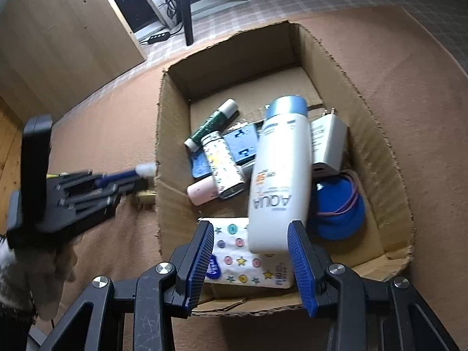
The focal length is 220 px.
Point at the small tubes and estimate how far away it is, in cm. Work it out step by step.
Location: (212, 125)
Edge pixels: (189, 148), (235, 102)
Span in pixels = sqrt((235 - 189)^2 + (148 - 102)^2) = 65 px
Real span: about 7.0 cm
Depth = focal length * real span / span in pixels = 220 * 7.0 / 65 = 23.7 cm
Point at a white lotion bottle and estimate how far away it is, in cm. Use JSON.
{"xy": [280, 171], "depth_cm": 15.1}
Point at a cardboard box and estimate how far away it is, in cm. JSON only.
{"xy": [385, 150], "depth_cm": 13.1}
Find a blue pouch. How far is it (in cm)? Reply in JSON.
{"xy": [337, 204], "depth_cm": 15.7}
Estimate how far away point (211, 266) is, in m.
0.155
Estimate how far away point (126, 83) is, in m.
0.373
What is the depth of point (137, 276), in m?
0.205
